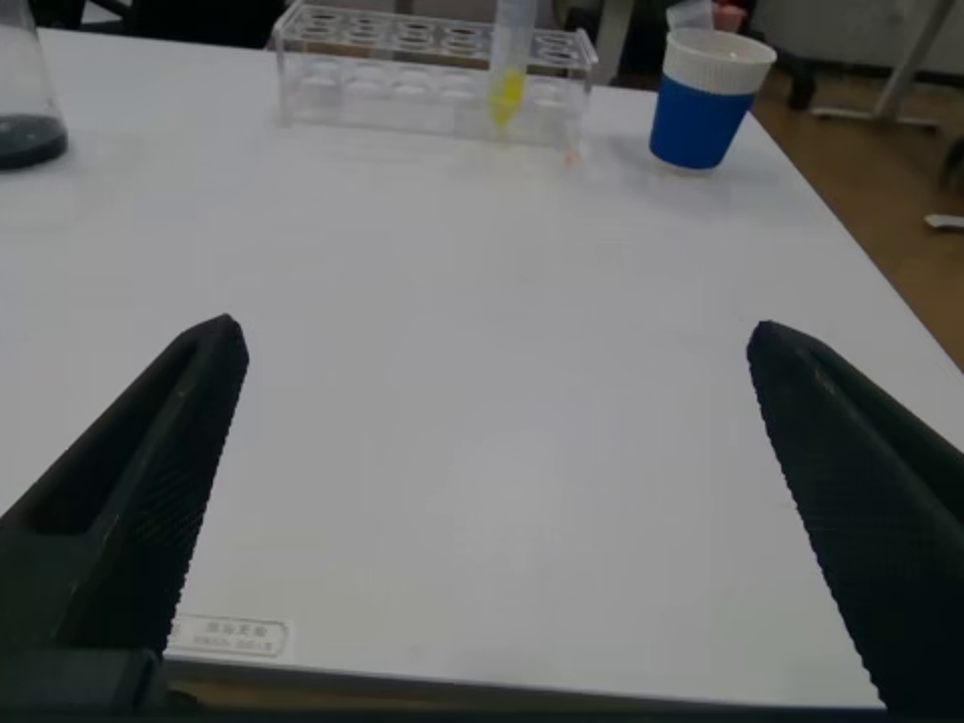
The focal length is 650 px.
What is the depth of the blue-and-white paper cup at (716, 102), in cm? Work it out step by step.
Actual size ≈ 6.5 cm
Opposite edges: (660, 93), (749, 108)
Size in the image = √((749 - 660)² + (108 - 93)²) = 90 px
Depth = focal length · actual size / size in the image = 650 · 6.5 / 90 = 46.9 cm
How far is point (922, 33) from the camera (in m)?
2.51
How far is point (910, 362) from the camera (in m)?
0.37
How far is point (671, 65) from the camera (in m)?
0.47
